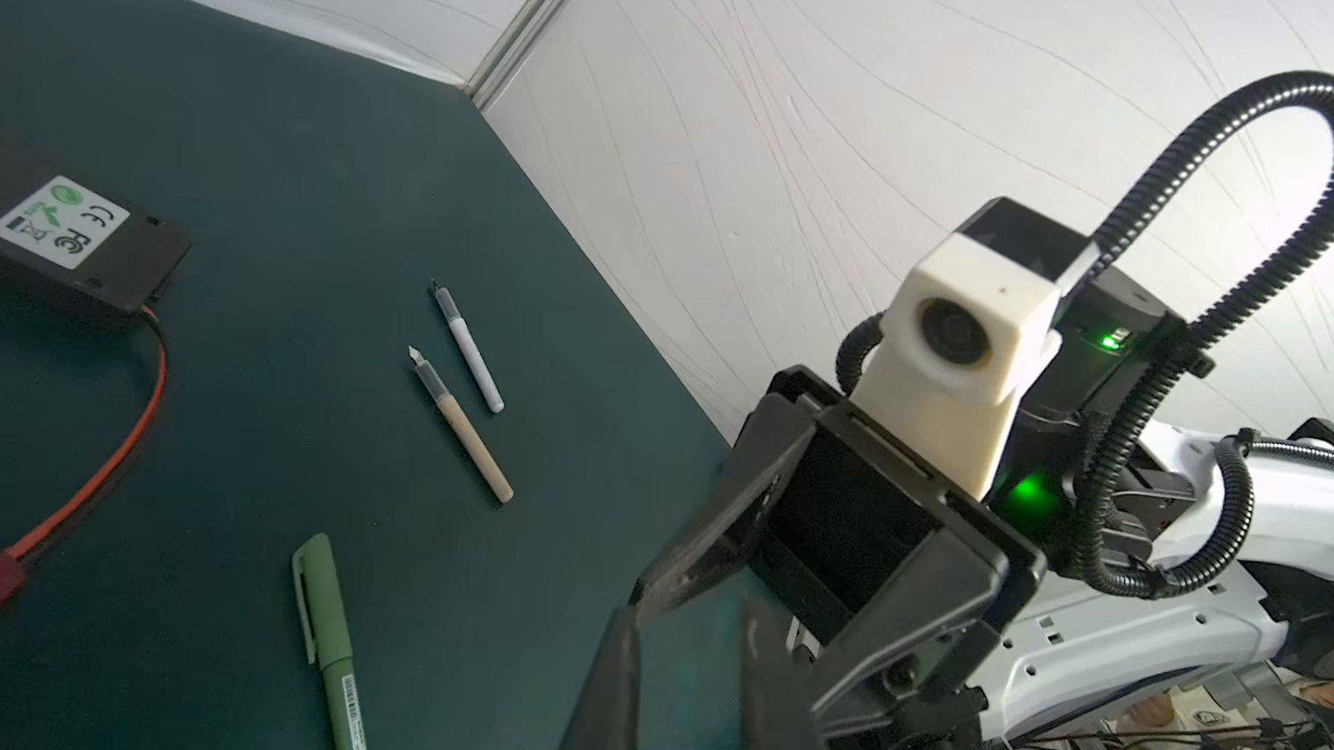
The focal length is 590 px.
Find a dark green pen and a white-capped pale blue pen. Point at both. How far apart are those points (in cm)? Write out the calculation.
Dark green pen: at (313, 559), depth ~ 28.5 cm
White-capped pale blue pen: at (441, 293), depth ~ 48.4 cm
Offset in the image plane ~ 12.7 cm
Depth offset = 48.4 - 28.5 = 19.9 cm
Total distance = sqrt(offset in the image plane**2 + depth offset**2) = sqrt(12.7**2 + 19.9**2) = 23.6 cm
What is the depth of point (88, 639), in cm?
22.0
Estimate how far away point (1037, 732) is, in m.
0.41
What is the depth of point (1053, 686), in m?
0.38
